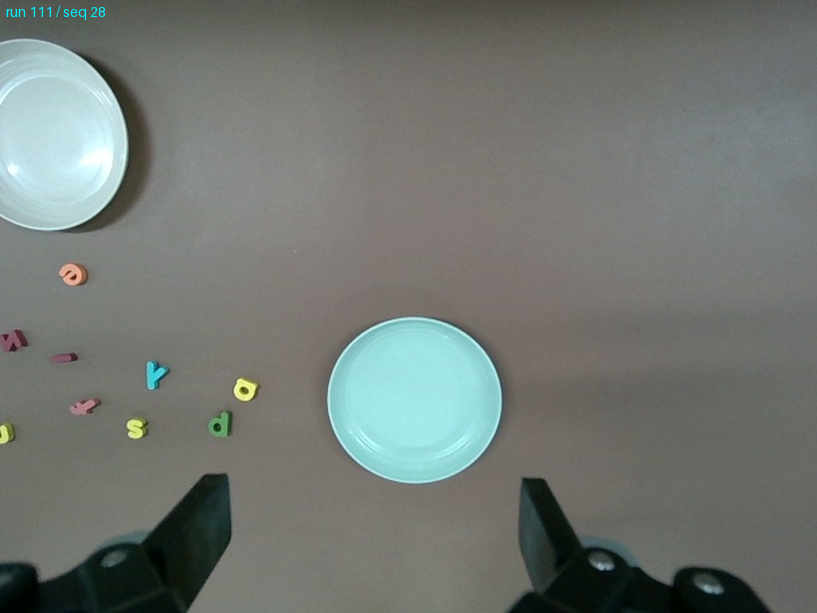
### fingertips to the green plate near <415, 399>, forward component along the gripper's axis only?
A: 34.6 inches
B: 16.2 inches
B

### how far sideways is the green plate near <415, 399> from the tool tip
0.8 inches right

